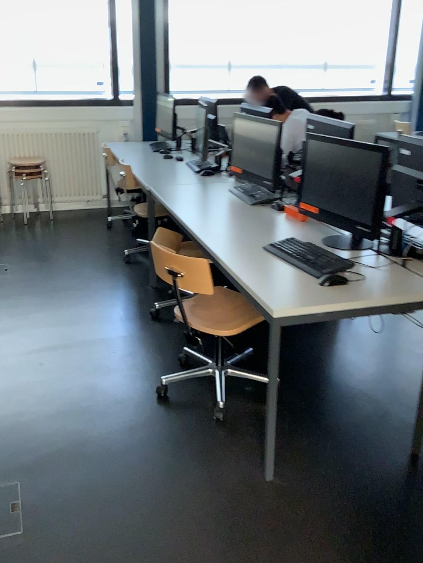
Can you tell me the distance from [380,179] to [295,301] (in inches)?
28.9

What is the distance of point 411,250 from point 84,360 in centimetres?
175

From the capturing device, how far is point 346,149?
8.82 feet

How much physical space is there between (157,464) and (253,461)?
0.39 meters

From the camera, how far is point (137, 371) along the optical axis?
10.2ft

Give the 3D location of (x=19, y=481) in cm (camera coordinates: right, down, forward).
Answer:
(-74, 77, 229)

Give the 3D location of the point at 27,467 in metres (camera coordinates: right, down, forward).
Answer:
(-0.73, 0.74, 2.37)

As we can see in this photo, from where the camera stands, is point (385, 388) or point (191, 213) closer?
point (385, 388)

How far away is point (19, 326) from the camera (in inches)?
141

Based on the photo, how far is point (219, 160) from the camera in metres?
4.36

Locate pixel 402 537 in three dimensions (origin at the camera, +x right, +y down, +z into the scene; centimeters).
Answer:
(66, 88, 207)

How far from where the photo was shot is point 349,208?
2.71 metres

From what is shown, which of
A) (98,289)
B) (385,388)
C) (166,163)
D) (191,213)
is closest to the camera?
(385,388)

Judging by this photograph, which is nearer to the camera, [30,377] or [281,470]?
[281,470]

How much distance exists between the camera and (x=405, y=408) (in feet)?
9.36

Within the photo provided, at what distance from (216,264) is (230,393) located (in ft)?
2.44

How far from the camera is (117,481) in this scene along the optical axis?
7.58 ft

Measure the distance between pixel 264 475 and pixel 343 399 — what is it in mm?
723

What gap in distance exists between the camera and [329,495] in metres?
2.26

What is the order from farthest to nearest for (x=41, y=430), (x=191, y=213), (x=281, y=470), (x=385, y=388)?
(x=191, y=213)
(x=385, y=388)
(x=41, y=430)
(x=281, y=470)

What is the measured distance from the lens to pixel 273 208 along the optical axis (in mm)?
3501

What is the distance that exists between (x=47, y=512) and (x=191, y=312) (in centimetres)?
103

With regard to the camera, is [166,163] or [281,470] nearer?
[281,470]
